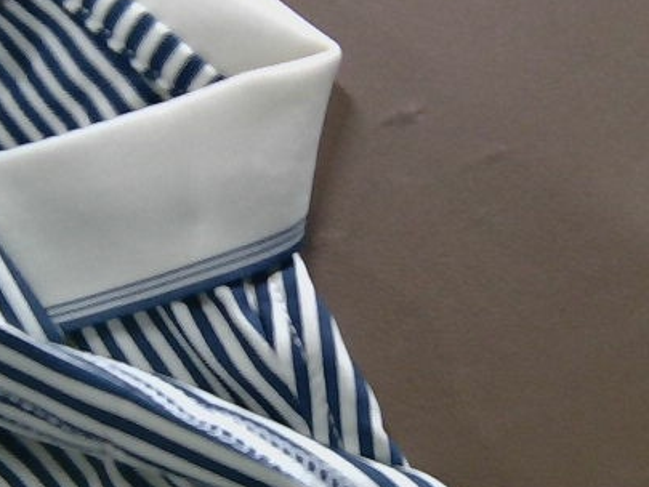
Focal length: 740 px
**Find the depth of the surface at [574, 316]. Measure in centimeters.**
I'd estimate 15.4 cm.

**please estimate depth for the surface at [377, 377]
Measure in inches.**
The surface at [377, 377] sits about 6.2 in away.

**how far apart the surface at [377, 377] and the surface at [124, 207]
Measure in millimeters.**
They're about 65 mm apart.

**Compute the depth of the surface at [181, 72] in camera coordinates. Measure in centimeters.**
I'd say 15.8 cm.

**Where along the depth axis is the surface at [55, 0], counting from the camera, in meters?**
0.162 m or so.

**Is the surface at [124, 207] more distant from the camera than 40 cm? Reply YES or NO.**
NO.

